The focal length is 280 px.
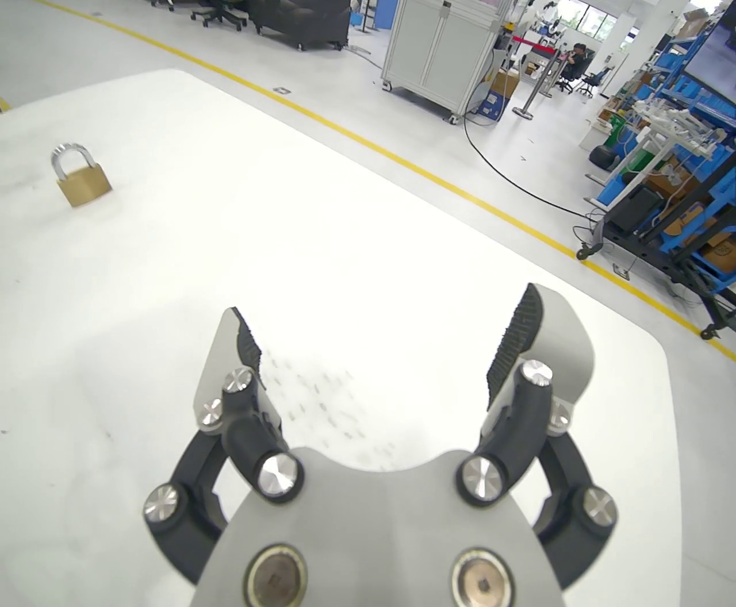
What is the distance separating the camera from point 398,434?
0.703 feet

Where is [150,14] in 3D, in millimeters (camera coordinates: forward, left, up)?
(2845, 2643, 3259)

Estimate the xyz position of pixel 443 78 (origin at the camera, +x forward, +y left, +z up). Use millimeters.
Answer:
(2572, -683, 2020)

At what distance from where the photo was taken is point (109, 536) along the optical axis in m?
0.139

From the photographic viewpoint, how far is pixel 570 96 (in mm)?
5204

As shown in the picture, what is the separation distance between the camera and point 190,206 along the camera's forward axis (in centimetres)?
30.9

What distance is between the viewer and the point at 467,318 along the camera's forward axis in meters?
0.303

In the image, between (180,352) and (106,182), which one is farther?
(106,182)

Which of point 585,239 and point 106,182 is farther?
point 585,239

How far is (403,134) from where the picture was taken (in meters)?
2.290

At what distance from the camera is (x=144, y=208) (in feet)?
0.959

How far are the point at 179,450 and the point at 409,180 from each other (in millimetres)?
1937

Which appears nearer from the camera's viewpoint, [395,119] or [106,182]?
[106,182]

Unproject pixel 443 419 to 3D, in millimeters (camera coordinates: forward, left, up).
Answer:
(230, -61, -110)

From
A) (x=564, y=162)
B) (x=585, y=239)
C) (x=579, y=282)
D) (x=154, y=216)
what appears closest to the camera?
(x=154, y=216)

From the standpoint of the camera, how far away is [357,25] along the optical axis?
4.413m

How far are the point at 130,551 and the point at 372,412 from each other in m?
0.174

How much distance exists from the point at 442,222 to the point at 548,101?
5959 mm

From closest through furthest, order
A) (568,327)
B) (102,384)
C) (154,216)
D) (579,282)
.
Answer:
(568,327), (102,384), (154,216), (579,282)

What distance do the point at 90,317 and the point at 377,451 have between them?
0.259m

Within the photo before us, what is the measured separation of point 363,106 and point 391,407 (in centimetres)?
282.1

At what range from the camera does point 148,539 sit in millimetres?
144

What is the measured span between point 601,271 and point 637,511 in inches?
78.12
